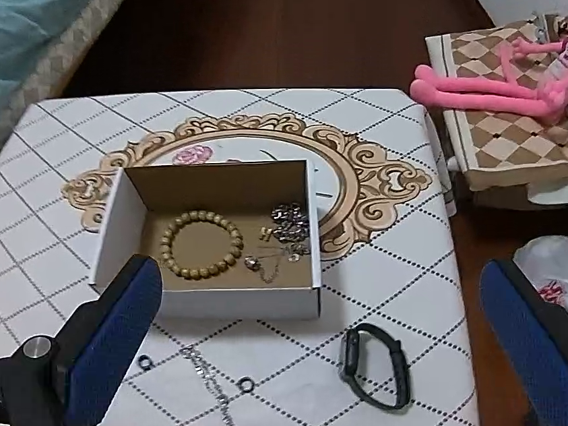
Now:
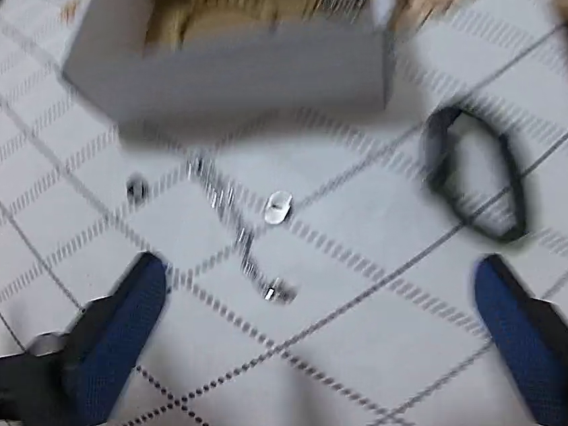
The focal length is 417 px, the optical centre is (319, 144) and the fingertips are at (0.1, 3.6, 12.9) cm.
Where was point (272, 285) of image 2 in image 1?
out of view
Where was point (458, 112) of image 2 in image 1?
[364, 330]
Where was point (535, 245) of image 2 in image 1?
[411, 411]
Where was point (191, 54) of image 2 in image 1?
[184, 291]
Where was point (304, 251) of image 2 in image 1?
[263, 412]
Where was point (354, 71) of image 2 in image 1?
[295, 305]
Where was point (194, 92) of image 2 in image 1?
[188, 309]
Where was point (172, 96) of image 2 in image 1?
[172, 309]
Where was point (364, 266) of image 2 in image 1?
[302, 421]
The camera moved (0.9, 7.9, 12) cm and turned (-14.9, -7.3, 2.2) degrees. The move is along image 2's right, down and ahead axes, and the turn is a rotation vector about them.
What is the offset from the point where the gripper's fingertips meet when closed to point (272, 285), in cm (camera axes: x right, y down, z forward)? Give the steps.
In image 1: out of view, so can't triangulate
Estimated depth ~ 20.1 cm
Right of the camera ~ -2.4 cm
Down from the camera ~ 7.1 cm
From the fingertips = (right, down, depth) - fingertips = (-2.4, 7.1, 20.1) - (0.1, 3.6, 12.9) = (-2.5, 3.5, 7.2) cm
If I closed now, would that point be between the fingertips? no
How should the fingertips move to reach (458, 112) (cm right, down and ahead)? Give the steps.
In image 1: (364, 330)
Lens distortion: too large to triangulate
Estimated depth ~ 20.8 cm
Right of the camera ~ 7.2 cm
Down from the camera ~ -1.6 cm
From the fingertips = (right, down, depth) - fingertips = (7.2, -1.6, 20.8) - (0.1, 3.6, 12.9) = (7.1, -5.2, 7.9) cm
If I closed now, would that point be between the fingertips? no
